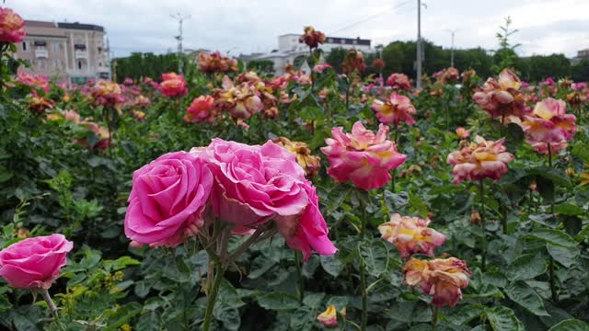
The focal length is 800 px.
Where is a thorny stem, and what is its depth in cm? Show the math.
Pixel: (483, 224)
Opposite edges: (481, 179), (484, 270)
Apparent span = √((484 − 481)² + (270 − 179)²) = 91 px
Physical span ≈ 13.1 cm
Depth = focal length × physical span / apparent span = 800 × 13.1 / 91 = 115.2 cm
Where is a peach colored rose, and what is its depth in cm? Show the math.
Pixel: (362, 156)
Opposite edges: (321, 148), (401, 164)
Apparent span = √((401 − 321)² + (164 − 148)²) = 82 px
Physical span ≈ 10.9 cm
Depth = focal length × physical span / apparent span = 800 × 10.9 / 82 = 106.3 cm
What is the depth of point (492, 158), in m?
1.125
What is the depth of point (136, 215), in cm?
98.7
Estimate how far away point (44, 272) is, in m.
1.033
